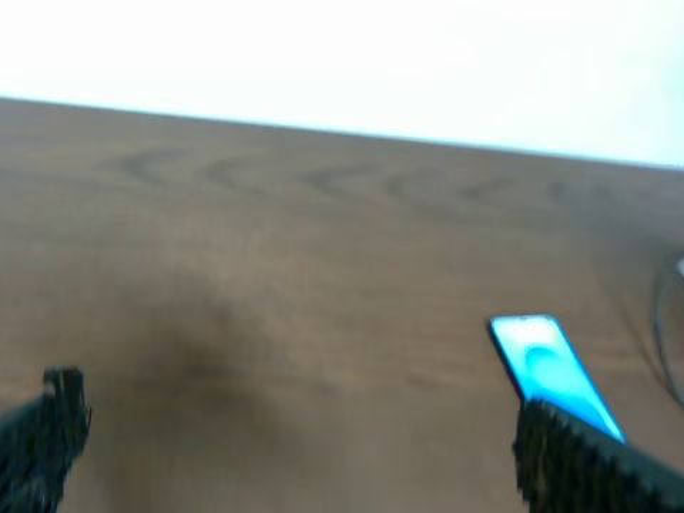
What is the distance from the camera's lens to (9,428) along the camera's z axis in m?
0.070

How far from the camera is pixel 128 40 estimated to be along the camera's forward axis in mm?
449

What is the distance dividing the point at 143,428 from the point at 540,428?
0.915 feet

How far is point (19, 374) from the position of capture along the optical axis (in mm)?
292

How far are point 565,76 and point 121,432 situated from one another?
0.624 meters

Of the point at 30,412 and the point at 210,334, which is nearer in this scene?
the point at 30,412

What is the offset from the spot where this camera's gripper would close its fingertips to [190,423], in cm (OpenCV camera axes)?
(-9.4, 8.1, 21.2)

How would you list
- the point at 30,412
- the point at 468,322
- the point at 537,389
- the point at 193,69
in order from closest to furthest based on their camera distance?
the point at 30,412 → the point at 537,389 → the point at 468,322 → the point at 193,69

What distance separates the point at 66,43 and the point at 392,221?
0.379 metres

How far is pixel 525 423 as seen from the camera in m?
0.096

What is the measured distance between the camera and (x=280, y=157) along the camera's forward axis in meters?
0.523

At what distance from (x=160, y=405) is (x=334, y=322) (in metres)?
0.155

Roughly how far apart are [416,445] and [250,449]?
4.88 inches

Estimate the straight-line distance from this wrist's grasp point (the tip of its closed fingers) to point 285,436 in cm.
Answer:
24.8

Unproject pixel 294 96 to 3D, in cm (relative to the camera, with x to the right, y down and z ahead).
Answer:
(-5.7, -18.7, 53.6)

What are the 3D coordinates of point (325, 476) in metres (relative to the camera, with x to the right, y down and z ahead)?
(-0.012, 0.149, 0.313)

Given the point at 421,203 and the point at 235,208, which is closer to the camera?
the point at 235,208

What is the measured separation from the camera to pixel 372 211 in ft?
1.665

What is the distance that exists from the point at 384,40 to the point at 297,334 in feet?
1.106

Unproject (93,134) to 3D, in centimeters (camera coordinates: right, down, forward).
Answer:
(-25.9, -12.7, 45.9)

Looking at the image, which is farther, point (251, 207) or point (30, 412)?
point (251, 207)

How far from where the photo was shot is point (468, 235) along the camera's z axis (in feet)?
1.728

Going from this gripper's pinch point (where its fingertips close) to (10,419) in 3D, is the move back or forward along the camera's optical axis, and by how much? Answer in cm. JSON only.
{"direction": "back", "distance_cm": 2.3}

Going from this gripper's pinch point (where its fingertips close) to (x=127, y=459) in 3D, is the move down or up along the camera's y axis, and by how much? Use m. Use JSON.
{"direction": "down", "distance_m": 0.095}

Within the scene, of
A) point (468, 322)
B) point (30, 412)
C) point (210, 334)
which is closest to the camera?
point (30, 412)

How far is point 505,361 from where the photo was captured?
42.4 centimetres

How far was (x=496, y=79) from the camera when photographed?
580 mm
